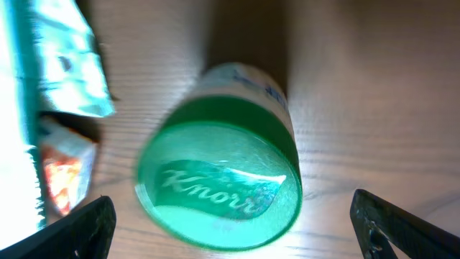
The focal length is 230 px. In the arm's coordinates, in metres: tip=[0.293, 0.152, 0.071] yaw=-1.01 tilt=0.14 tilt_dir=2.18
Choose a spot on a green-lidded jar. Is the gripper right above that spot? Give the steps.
Green-lidded jar: pixel (219, 186)
Spot straight below the gripper: (227, 214)
Offset right in the image ~ -0.003 m
Offset up in the image ~ 0.016 m
Image right, in the arm's axes = (cos(yaw), sin(yaw)) = (cos(-1.01), sin(-1.01)) = (0.532, -0.847)
Image up, in the arm's axes = (-sin(yaw), cos(yaw)) = (0.847, 0.532)
Move = offset right * image right + offset up * image up = -0.003 * (0.532, -0.847) + 0.016 * (0.847, 0.532) = (0.012, 0.011) m
Goal = tip + move = (0.293, 0.152) + (0.012, 0.011) = (0.305, 0.163) m
Length of the move = sqrt(0.012**2 + 0.011**2) = 0.016 m
Lined up (within 0.02 m)? 0.016 < 0.02, so yes
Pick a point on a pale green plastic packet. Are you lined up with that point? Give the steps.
Pale green plastic packet: pixel (72, 85)
Spot straight below the gripper: (227, 214)
Offset right in the image ~ -0.111 m
Offset up in the image ~ 0.033 m
Image right, in the arm's axes = (cos(yaw), sin(yaw)) = (cos(-1.01), sin(-1.01)) = (0.532, -0.847)
Image up, in the arm's axes = (-sin(yaw), cos(yaw)) = (0.847, 0.532)
Move = offset right * image right + offset up * image up = -0.111 * (0.532, -0.847) + 0.033 * (0.847, 0.532) = (-0.031, 0.112) m
Goal = tip + move = (0.293, 0.152) + (-0.031, 0.112) = (0.262, 0.264) m
Length of the move = sqrt((-0.031)**2 + 0.112**2) = 0.116 m
Lined up (within 0.02 m)? 0.116 >= 0.02, so no
